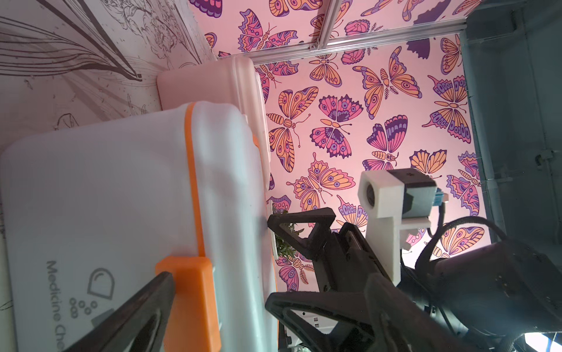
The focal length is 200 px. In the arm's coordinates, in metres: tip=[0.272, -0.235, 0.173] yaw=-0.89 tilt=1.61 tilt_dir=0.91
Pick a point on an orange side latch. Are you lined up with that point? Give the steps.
Orange side latch: at (188, 301)
Going straight down, the gripper lands at: (203, 294)
Gap right in the picture ≈ 0.002 m
Gap up in the picture ≈ 0.000 m
Picture right, in the arm's axes = (cos(yaw), sin(yaw)) = (cos(-0.89), sin(-0.89)) = (0.629, -0.777)
Picture up, in the arm's axes = (-sin(yaw), cos(yaw)) = (0.777, 0.629)
Move = gap right × picture right + gap up × picture up = 0.002 × (0.629, -0.777) + 0.000 × (0.777, 0.629) = (0.001, -0.002) m
Goal = tip + move = (0.272, -0.235) + (0.001, -0.002) = (0.273, -0.237) m
Length of the move = √(0.001² + (-0.002)²) = 0.002 m
Lined up (within 0.02 m)? 0.002 < 0.02, so yes
